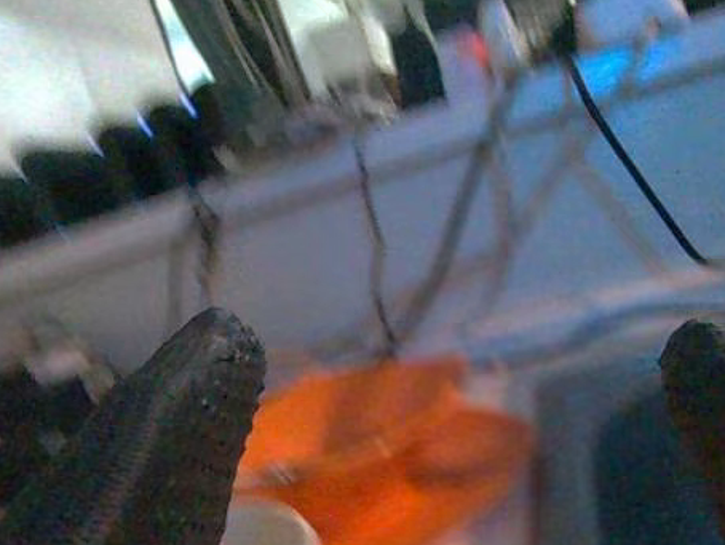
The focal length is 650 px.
more distant of the spot at (203, 377) / the spot at (355, 251) ... the spot at (355, 251)
depth reading for the spot at (562, 230) ... 52.4 cm
the spot at (334, 445) depth beyond the spot at (178, 368) ... 36.9 cm
the spot at (334, 445) to the spot at (567, 334) straight line ... 22.4 cm
Euclidean distance the spot at (355, 251) to the spot at (203, 377) ... 49.2 cm
distance camera to the spot at (567, 334) ... 53.6 cm
the spot at (459, 35) z distance from camera ... 56.6 cm
